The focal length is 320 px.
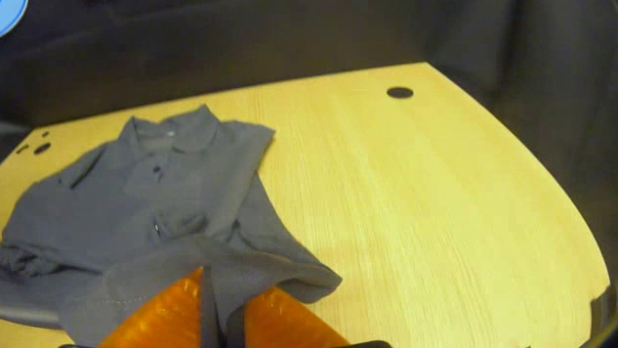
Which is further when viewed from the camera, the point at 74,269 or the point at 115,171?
the point at 115,171

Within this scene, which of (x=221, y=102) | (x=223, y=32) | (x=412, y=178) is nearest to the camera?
(x=412, y=178)

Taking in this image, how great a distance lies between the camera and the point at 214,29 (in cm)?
53.0

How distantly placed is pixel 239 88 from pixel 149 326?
0.66 metres

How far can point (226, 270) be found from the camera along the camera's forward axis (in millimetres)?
144

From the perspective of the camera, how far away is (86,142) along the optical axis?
564 mm

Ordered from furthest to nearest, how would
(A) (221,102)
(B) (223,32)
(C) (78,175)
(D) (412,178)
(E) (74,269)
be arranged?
(A) (221,102) → (B) (223,32) → (C) (78,175) → (D) (412,178) → (E) (74,269)

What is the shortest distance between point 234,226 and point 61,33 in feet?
1.86

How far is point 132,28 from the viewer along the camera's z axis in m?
0.48

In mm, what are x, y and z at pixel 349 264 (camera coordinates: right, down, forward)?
(46, 104, 313)

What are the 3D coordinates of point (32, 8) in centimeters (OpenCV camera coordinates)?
(-51.5, -36.7, 34.7)

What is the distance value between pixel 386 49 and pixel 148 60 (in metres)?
0.53

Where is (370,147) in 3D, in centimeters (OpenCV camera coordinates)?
(9.4, -4.3, 46.7)

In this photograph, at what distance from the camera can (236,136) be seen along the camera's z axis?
0.49 meters

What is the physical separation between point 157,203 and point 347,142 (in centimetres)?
29.8

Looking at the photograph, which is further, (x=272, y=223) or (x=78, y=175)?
(x=78, y=175)

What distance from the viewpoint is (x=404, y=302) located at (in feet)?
0.89

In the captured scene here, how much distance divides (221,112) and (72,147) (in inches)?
14.26

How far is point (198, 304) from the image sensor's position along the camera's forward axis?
11.1 cm

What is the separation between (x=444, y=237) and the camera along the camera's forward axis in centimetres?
32.4

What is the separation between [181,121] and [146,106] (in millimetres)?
175

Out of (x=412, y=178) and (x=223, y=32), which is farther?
(x=223, y=32)

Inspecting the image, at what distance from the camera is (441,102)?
544mm
